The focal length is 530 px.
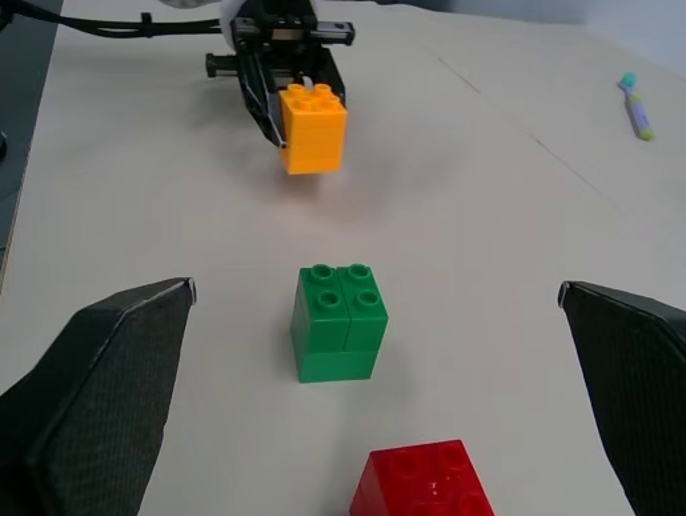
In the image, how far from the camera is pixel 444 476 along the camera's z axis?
0.504 ft

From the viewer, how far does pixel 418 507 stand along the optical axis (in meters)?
0.14

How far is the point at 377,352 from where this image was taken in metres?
0.21

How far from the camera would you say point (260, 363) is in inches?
8.65

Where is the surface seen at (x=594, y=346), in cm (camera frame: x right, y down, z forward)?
(4.3, 1.5, 8.8)

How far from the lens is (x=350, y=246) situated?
0.29 metres

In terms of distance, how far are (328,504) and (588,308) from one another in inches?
4.90

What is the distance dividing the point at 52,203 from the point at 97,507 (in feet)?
0.83

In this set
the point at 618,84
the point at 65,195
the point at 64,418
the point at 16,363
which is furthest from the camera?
the point at 618,84

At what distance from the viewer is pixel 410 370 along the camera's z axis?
0.23 meters

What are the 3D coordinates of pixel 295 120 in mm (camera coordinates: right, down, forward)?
(-25, -73, 281)

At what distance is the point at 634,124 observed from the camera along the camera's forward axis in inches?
21.01

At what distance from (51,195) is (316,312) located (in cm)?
17.7

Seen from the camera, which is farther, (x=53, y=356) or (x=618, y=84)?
(x=618, y=84)

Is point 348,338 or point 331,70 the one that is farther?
point 331,70

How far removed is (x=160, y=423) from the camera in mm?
84

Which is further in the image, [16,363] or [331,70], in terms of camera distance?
[331,70]

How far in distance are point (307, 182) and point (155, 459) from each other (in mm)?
266

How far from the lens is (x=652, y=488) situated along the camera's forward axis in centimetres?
7.2

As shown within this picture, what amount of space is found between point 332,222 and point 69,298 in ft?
0.47

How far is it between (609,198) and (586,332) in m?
0.35

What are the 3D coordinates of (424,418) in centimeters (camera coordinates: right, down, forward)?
(3.3, 6.4, 21.3)

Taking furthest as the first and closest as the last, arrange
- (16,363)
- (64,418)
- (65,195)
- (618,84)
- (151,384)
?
(618,84) → (65,195) → (16,363) → (151,384) → (64,418)
